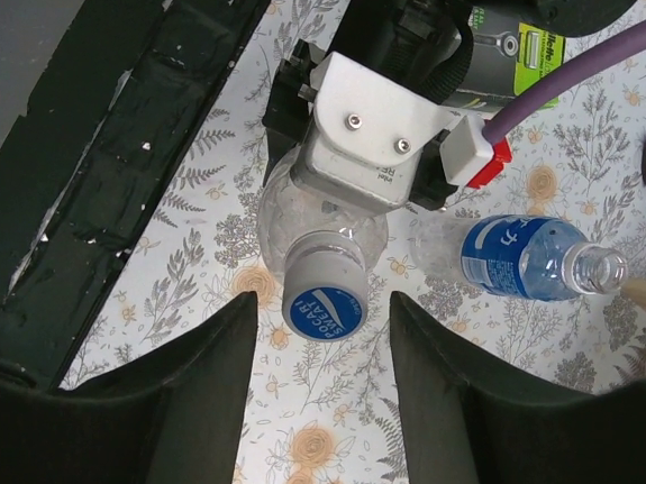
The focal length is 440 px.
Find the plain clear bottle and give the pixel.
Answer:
(302, 216)

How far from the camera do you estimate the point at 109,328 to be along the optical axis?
381 millimetres

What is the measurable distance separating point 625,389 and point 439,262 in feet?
1.202

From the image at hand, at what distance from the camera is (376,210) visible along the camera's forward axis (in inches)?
6.57

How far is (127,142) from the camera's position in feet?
1.227

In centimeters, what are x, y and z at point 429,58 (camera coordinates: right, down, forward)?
(5.0, -8.6, 20.6)

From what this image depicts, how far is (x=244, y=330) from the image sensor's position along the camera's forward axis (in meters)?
0.117

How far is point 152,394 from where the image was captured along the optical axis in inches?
2.28

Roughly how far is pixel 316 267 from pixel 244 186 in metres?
0.264

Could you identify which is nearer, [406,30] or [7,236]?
[406,30]

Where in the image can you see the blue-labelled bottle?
(521, 257)

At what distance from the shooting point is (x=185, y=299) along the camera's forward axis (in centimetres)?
39.5

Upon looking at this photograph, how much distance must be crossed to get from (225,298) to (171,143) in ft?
0.477

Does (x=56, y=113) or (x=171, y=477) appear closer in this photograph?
(x=171, y=477)

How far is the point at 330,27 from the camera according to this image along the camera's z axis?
0.405m

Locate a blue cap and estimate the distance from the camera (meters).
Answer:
(325, 302), 0.150 meters

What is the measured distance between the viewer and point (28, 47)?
1.142 ft

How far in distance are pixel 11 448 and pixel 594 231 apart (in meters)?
0.574

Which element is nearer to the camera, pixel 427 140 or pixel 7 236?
pixel 427 140

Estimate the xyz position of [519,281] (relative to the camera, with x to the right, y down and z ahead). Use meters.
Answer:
(0.129, 0.026, 0.288)
